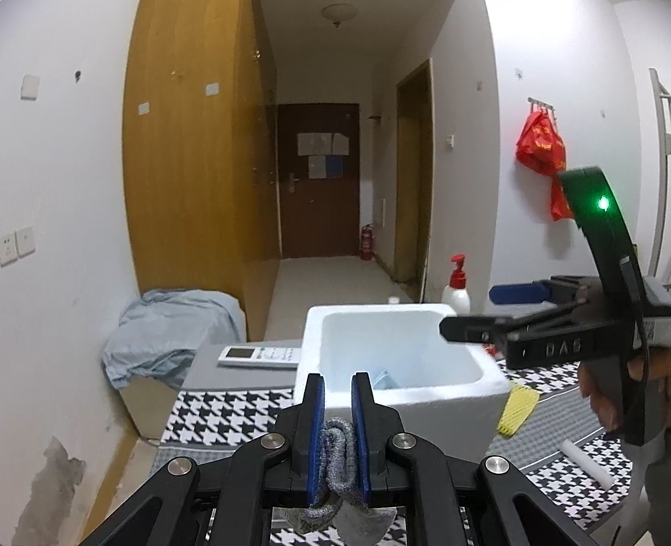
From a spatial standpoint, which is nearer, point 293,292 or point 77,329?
point 77,329

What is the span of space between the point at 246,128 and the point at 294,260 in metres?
2.461

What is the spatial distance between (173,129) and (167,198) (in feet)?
1.110

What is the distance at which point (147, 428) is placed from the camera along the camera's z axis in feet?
3.450

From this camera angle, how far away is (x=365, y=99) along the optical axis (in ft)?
11.454

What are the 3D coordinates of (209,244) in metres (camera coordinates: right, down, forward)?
(-0.604, -0.144, 1.368)

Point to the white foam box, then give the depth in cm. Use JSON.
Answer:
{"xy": [438, 404], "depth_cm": 19.7}

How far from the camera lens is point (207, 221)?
1332 mm

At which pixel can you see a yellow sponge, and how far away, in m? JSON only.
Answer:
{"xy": [514, 406], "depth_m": 0.357}

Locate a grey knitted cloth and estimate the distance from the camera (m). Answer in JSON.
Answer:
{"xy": [338, 459], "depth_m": 0.085}

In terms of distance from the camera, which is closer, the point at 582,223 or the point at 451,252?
the point at 582,223

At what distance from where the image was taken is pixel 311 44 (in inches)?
101.40

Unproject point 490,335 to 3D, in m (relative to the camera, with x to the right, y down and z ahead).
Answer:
(0.091, 0.035, 0.160)

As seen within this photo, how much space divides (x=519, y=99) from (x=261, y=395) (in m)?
1.709

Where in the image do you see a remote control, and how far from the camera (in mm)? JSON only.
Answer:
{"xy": [260, 355], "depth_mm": 517}

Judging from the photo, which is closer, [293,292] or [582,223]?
[582,223]

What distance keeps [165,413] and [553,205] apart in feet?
7.115

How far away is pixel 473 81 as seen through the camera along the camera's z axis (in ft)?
4.453

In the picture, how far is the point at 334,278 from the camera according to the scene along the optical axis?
3.276m

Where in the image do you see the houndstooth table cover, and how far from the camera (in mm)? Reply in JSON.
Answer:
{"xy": [216, 419], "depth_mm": 379}

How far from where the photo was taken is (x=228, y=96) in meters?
1.160

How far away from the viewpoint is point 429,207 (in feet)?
7.225

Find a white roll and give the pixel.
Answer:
(586, 460)
